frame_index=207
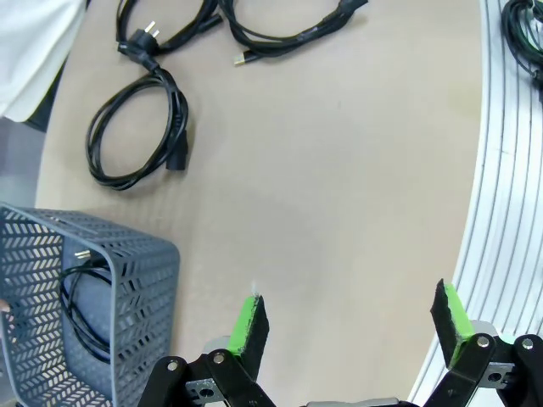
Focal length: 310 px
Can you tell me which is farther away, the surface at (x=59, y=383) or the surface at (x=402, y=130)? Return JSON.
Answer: {"result": "surface at (x=59, y=383)"}
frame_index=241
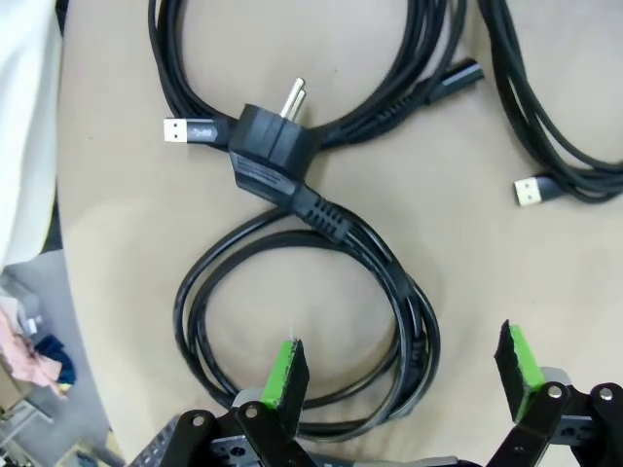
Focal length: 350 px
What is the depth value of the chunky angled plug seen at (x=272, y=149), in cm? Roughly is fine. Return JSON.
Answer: {"result_cm": 14}
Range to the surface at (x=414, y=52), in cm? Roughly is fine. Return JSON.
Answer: {"result_cm": 14}
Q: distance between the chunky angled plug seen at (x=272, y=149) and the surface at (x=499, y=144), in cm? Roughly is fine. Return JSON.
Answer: {"result_cm": 11}
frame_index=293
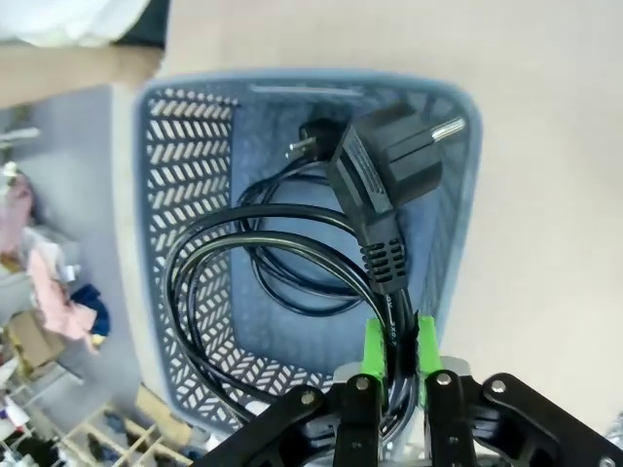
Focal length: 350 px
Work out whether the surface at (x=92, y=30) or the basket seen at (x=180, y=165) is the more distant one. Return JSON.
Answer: {"result": "surface at (x=92, y=30)"}
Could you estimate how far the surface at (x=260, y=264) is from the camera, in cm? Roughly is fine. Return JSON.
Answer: {"result_cm": 35}
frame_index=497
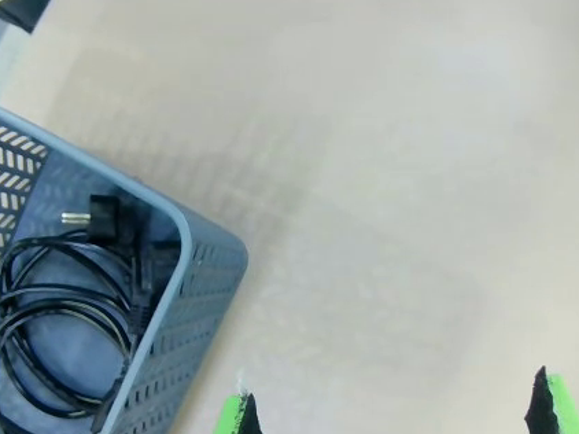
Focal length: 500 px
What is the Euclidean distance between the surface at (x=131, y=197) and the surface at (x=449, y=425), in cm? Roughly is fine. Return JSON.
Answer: {"result_cm": 28}
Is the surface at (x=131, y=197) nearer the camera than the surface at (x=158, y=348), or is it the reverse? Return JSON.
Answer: {"result": "surface at (x=158, y=348)"}
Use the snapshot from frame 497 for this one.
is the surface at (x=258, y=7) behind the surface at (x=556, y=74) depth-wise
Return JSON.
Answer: {"result": true}
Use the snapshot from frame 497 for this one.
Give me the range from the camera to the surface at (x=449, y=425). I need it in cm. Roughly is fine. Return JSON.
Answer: {"result_cm": 31}
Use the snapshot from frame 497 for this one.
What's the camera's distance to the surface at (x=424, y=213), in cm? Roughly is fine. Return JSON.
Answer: {"result_cm": 33}
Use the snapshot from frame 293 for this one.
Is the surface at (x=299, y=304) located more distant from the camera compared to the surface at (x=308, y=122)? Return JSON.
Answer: {"result": true}
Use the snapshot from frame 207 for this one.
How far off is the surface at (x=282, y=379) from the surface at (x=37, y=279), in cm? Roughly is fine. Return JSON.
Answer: {"result_cm": 36}
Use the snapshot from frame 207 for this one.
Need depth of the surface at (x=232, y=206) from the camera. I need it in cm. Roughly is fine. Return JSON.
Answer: {"result_cm": 33}
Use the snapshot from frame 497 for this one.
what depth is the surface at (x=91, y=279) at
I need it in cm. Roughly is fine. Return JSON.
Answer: {"result_cm": 37}
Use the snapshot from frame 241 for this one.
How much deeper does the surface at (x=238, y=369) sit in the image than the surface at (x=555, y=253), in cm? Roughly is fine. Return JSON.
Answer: {"result_cm": 7}
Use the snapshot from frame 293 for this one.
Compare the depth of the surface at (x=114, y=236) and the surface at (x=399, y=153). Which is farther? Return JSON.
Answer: {"result": "surface at (x=114, y=236)"}
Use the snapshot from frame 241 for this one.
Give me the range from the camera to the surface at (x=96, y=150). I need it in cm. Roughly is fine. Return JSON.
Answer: {"result_cm": 21}
